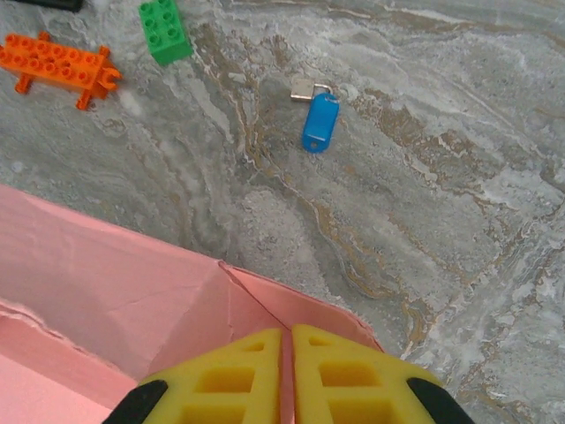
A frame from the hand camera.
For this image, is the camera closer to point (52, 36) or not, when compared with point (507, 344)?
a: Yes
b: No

b

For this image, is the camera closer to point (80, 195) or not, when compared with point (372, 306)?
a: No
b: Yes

a

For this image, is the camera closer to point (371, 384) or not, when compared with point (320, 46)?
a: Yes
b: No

a

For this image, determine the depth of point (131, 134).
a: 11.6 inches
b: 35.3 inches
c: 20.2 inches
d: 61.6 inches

a

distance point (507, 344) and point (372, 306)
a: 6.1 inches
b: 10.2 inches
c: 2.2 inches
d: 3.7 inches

d

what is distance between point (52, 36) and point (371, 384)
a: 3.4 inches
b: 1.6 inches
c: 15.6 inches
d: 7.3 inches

c

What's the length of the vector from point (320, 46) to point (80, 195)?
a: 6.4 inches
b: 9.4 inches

b

